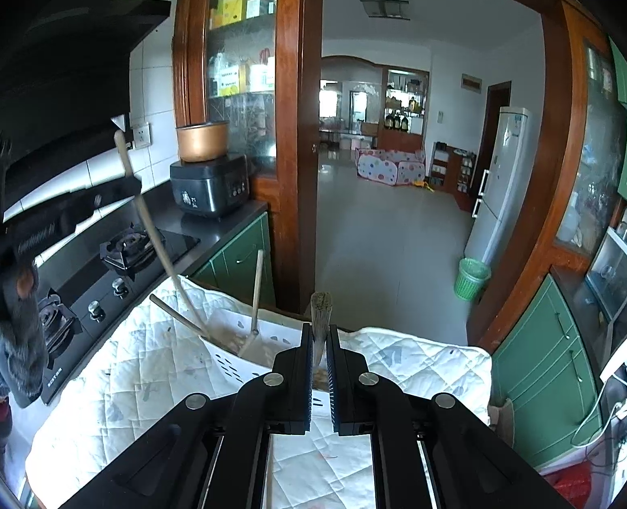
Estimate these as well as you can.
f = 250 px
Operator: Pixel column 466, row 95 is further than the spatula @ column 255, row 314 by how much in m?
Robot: 2.521 metres
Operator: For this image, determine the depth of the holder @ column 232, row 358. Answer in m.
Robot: 0.282 metres
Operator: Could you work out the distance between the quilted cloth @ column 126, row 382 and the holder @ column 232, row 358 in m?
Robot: 0.291 metres
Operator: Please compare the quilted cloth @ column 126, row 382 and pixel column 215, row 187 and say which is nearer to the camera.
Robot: the quilted cloth @ column 126, row 382
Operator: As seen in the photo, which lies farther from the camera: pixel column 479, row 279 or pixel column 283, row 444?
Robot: pixel column 479, row 279
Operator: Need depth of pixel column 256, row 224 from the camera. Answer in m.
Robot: 1.012 metres
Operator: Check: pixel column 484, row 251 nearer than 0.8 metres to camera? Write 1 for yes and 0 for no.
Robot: 0
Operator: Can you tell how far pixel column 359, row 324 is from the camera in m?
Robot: 1.491 metres
